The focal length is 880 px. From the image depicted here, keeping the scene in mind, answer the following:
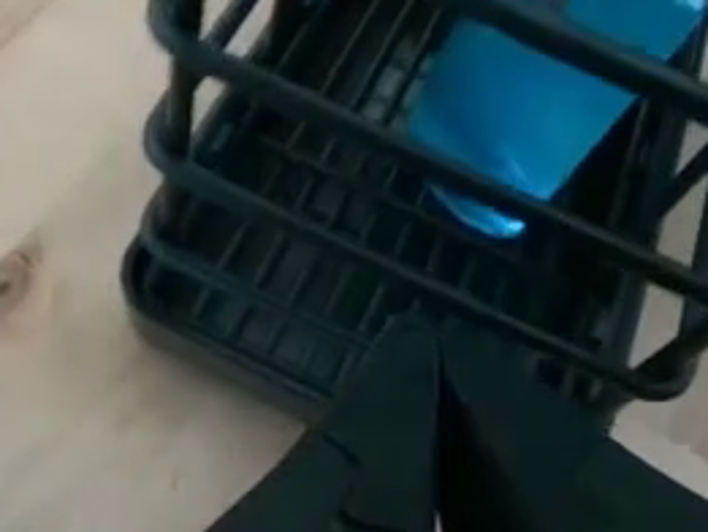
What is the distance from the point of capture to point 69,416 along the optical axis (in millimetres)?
179

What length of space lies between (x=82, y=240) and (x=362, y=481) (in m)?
0.146

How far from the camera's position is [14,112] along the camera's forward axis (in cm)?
21.1

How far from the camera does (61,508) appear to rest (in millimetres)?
170

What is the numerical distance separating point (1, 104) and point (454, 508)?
0.167 metres

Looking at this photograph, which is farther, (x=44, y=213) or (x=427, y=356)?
(x=44, y=213)

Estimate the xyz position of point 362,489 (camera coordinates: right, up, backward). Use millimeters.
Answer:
(1, -16, -66)

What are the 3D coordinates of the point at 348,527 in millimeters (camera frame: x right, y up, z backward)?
(0, -18, -61)

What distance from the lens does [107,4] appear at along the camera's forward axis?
23.3cm

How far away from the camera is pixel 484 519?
0.080 metres

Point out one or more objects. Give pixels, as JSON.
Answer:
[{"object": "station", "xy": [286, 294]}]

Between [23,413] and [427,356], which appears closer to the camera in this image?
[427,356]

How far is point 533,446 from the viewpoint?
0.241 ft

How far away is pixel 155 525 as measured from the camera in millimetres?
172

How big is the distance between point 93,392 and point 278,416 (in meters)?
0.038

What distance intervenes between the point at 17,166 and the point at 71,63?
3.4cm

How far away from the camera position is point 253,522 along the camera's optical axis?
0.062 metres
